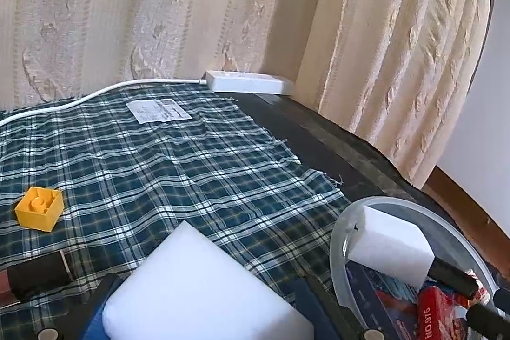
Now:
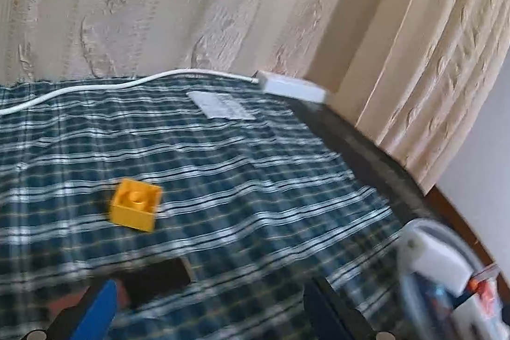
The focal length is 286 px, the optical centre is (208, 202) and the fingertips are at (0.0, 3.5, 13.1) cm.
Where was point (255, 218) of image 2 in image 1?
[154, 212]
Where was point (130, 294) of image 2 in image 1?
[10, 283]
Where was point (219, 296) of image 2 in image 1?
[98, 289]
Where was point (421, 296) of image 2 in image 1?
[361, 288]
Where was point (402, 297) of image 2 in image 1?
[334, 290]
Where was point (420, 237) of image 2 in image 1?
[364, 217]
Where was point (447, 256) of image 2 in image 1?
[397, 237]
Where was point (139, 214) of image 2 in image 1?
[38, 216]
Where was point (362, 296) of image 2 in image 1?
[280, 290]
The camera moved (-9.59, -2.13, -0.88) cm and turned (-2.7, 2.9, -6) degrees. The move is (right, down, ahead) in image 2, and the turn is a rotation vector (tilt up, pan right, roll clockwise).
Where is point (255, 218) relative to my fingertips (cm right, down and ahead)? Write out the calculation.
In image 1: (154, 212)
Lens distortion: small
Corrected for the turn = (154, 212) rotated by (2.7, -2.9, 6) degrees = (139, 192)
Parallax in x = 139 - 255 = -116 px
Pixels from centre = 139 - 208 = -69 px
Depth = (focal length * move right - pixels from centre * move ahead) / parallax = (286 * (-9.59) - (-69) * (-0.88)) / (-116) = (-2742.74 - 60.72) / (-116) = -2803.46 / (-116) = 24.2 cm
Right of the camera = (x - centre x) * depth / focal length = (255 - 208) * 24.2 / 286 = 4.0 cm
Down from the camera = (y - centre y) * depth / focal length = (218 - 202) * 24.2 / 286 = 1.4 cm
Offset = (right, down, depth) - fingertips = (4.0, 1.4, 24.2) - (0.0, 3.5, 13.1) = (4.0, -2.1, 11.1) cm
Between the fingers? no
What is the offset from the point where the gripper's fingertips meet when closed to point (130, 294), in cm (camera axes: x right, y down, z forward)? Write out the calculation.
In image 1: (10, 283)
Lens distortion: too large to triangulate
Depth by eye ≈ 15.4 cm
Right of the camera ≈ -4.5 cm
Down from the camera ≈ 5.2 cm
Offset = (right, down, depth) - fingertips = (-4.5, 5.2, 15.4) - (0.0, 3.5, 13.1) = (-4.5, 1.7, 2.3) cm
Between the fingers? no
